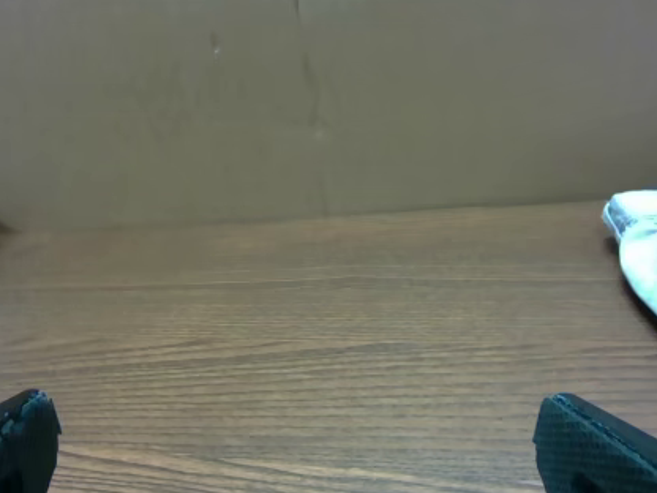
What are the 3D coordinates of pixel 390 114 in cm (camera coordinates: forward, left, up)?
(57.3, -6.9, 14.7)

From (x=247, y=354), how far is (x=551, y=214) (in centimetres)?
36.7

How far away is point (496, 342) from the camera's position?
39.6cm

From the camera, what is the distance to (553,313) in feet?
1.375

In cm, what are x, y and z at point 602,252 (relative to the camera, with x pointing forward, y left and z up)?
(48.9, -25.3, -0.5)

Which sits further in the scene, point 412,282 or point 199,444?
point 412,282

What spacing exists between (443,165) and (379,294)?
203 millimetres

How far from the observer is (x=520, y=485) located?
288 millimetres

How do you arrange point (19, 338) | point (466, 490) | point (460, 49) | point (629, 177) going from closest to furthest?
1. point (466, 490)
2. point (19, 338)
3. point (460, 49)
4. point (629, 177)

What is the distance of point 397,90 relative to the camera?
0.559 m

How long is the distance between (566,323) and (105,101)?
554 millimetres

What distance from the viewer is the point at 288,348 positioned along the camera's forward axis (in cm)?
42.0

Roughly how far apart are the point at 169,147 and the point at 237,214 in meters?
0.120

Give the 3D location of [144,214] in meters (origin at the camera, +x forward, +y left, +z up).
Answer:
(0.689, 0.253, 0.045)

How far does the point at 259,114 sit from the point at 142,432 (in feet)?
1.228

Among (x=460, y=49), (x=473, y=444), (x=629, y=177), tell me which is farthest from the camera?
(x=629, y=177)

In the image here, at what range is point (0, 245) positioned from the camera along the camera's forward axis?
71.2cm

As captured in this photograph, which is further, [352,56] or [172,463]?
[352,56]

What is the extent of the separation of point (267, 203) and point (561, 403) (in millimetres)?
580

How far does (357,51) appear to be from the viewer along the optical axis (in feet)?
1.777

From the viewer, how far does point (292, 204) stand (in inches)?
25.55

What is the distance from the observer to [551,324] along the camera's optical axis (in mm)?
407

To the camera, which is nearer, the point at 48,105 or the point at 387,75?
the point at 387,75
